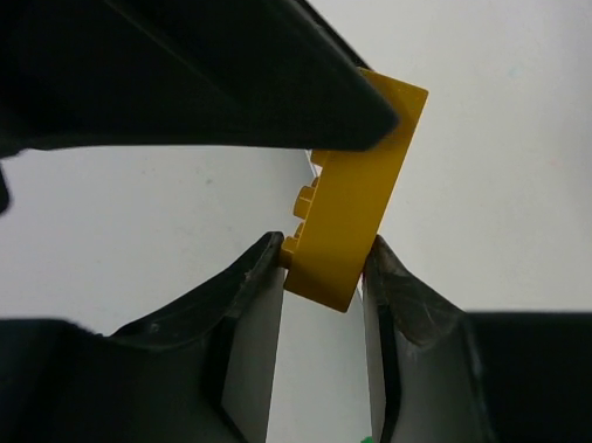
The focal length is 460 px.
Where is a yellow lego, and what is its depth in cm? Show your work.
Position in the image: (341, 208)
Opposite edges: (319, 177), (388, 202)
Span in the image = √((388 − 319)² + (202 − 177)²) = 73 px
Actual span ≈ 1.9 cm
Distance from the camera = focal length × actual span ÷ span in the image = 460 × 1.9 ÷ 73 = 12.0 cm
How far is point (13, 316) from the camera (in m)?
0.537
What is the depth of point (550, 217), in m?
0.317
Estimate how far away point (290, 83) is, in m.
0.101
